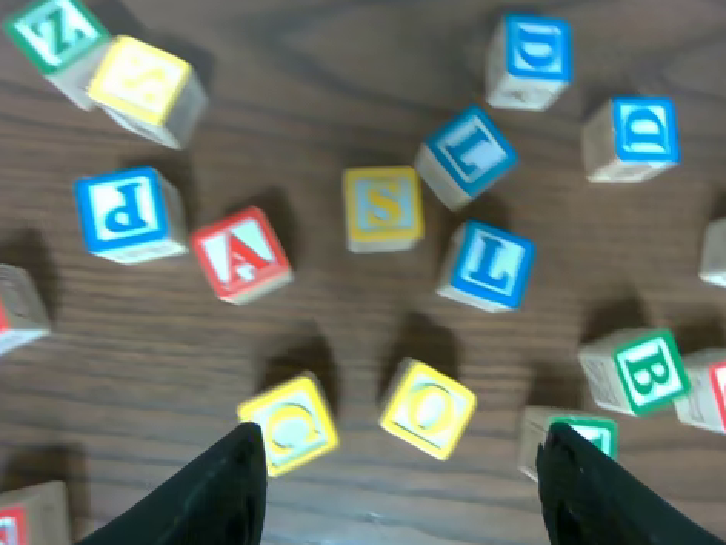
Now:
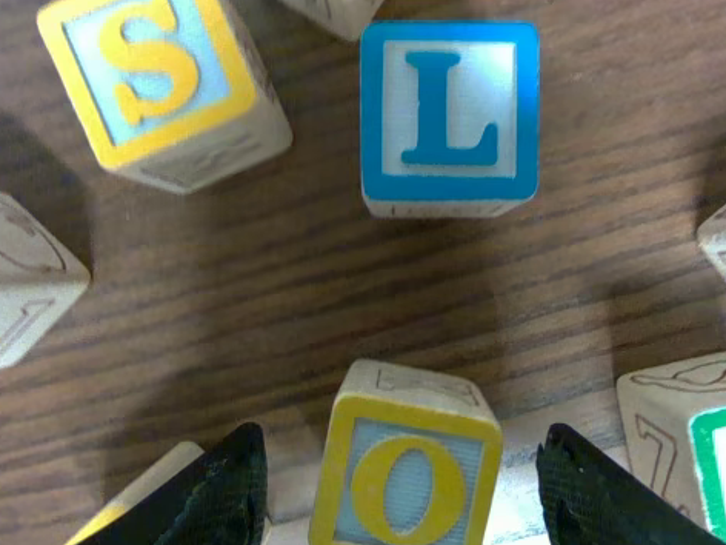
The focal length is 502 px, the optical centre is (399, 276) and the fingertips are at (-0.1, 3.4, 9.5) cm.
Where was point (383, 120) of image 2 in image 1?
[466, 258]
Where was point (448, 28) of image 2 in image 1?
[500, 232]
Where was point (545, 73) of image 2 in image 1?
[532, 254]
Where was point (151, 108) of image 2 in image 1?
[378, 221]
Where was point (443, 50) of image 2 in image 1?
[497, 240]
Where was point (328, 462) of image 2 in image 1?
[399, 389]
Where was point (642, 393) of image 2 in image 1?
[534, 411]
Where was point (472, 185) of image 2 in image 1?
[493, 295]
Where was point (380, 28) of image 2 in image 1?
[475, 223]
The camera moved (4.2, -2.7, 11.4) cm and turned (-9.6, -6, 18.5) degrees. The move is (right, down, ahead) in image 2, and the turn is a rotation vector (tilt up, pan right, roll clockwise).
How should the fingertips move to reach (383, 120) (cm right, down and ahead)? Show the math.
In image 1: (466, 258)
Lens distortion: small
Corrected for the turn = (466, 258) rotated by (9.6, 6, -18.5) degrees = (498, 143)
Parallax in x = 498 - 383 = 115 px
Pixels from centre = 498 - 399 = 99 px
Depth = (focal length * move right - pixels from centre * move ahead) / parallax = (502 * 4.2 - 99 * 11.4) / 115 = (2108.4 - 1128.6) / 115 = 979.8 / 115 = 8.5 cm
Right of the camera = (x - centre x) * depth / focal length = (383 - 399) * 8.5 / 502 = -0.3 cm
Down from the camera = (y - centre y) * depth / focal length = (120 - 276) * 8.5 / 502 = -2.6 cm
From the fingertips = (right, down, depth) - fingertips = (-0.3, -2.6, 8.5) - (-0.1, 3.4, 9.5) = (-0.2, -6.0, -1.0) cm
Between the fingers? no
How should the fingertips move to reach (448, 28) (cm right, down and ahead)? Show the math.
In image 1: (500, 232)
Lens distortion: small
Corrected for the turn = (500, 232) rotated by (9.6, 6, -18.5) degrees = (525, 103)
Parallax in x = 525 - 448 = 77 px
Pixels from centre = 525 - 399 = 126 px
Depth = (focal length * move right - pixels from centre * move ahead) / parallax = (502 * 4.2 - 126 * 11.4) / 77 = (2108.4 - 1436.4) / 77 = 672 / 77 = 8.7 cm
Right of the camera = (x - centre x) * depth / focal length = (448 - 399) * 8.7 / 502 = 0.8 cm
Down from the camera = (y - centre y) * depth / focal length = (28 - 276) * 8.7 / 502 = -4.3 cm
From the fingertips = (right, down, depth) - fingertips = (0.8, -4.3, 8.7) - (-0.1, 3.4, 9.5) = (0.9, -7.7, -0.8) cm
Between the fingers? no
